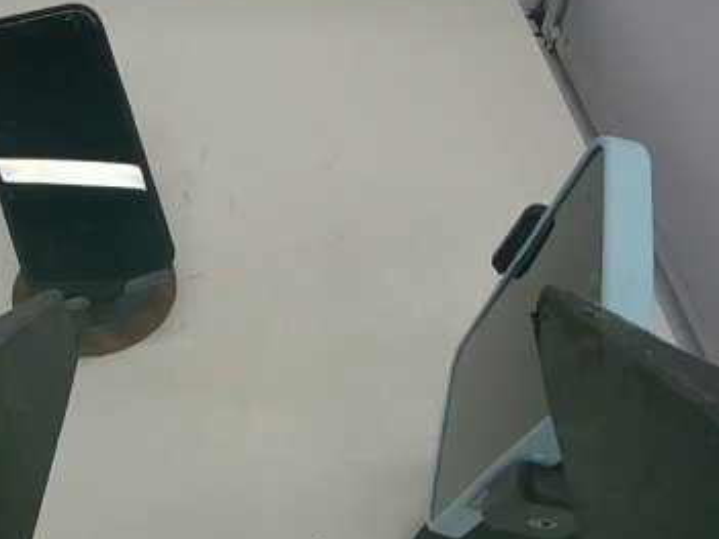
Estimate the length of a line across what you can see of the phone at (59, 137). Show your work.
Physical size ≈ 14.5 cm
Endpoints: (22, 14), (106, 286)
Size in the image = sqrt((106 - 22)^2 + (286 - 14)^2) = 285 px
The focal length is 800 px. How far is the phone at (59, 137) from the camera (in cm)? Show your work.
Distance = focal length * physical size / size in the image = 800 * 14.5 / 285 = 40.7 cm
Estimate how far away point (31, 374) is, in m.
0.126
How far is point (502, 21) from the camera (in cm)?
71.0
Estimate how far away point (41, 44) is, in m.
0.407
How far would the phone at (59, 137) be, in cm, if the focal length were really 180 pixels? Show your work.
Distance = focal length * physical size / size in the image = 180 * 14.5 / 285 = 9.2 cm
